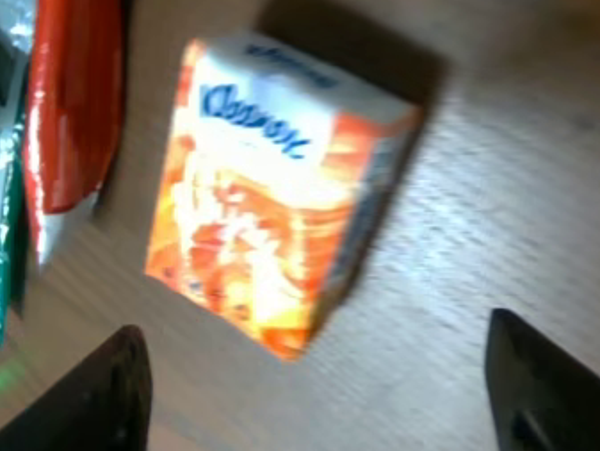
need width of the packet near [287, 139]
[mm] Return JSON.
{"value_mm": 53}
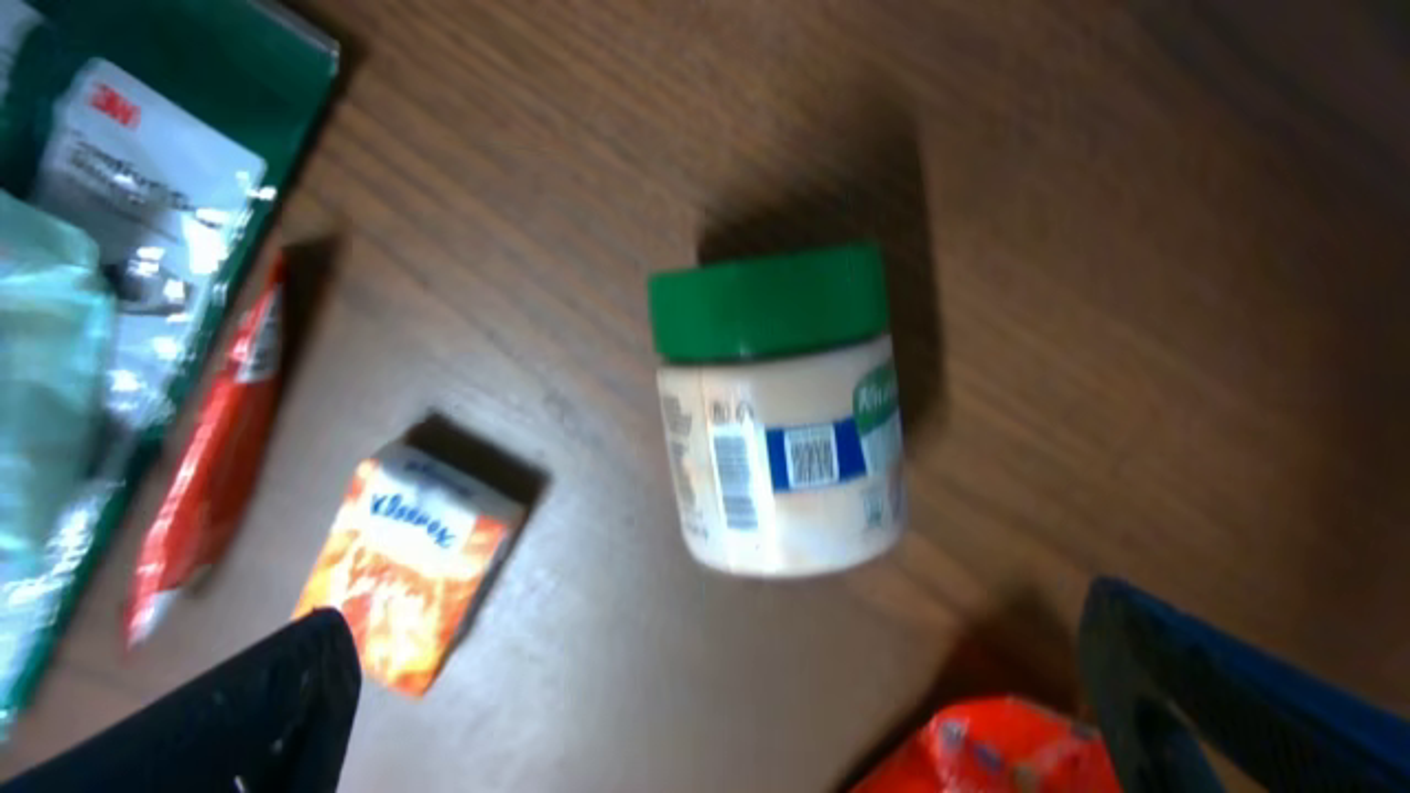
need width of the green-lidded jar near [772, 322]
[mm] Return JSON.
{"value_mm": 63}
